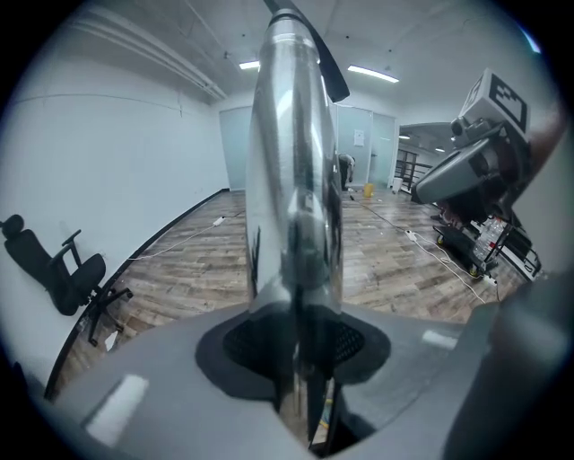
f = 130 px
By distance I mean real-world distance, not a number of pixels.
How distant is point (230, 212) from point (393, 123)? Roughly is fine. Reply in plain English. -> 5.2 m or so.
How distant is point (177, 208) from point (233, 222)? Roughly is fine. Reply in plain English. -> 1.3 m or so.
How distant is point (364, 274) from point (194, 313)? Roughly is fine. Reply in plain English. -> 1.4 m or so.
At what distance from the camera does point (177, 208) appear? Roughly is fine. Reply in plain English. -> It's 2.1 m away.
